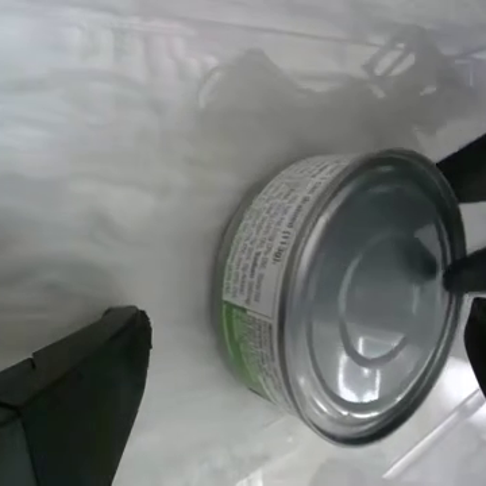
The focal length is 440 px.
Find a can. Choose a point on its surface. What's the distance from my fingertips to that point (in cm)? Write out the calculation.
Where the fingertips would meet: pixel (307, 323), depth ≈ 11.0 cm
Can: pixel (336, 309), depth ≈ 11.7 cm
Forward = object depth - fingertip depth = 11.7 - 11.0 = 0.7 cm
Right of the fingertips ≈ 0.8 cm
Down from the fingertips ≈ -0.2 cm
Straight-line distance = √(forward² + right² + down²) = √(0.7² + 0.8² + (-0.2)²) = 1.1 cm
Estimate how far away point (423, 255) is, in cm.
13.8
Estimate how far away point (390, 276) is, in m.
0.129
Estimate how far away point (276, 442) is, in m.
0.154
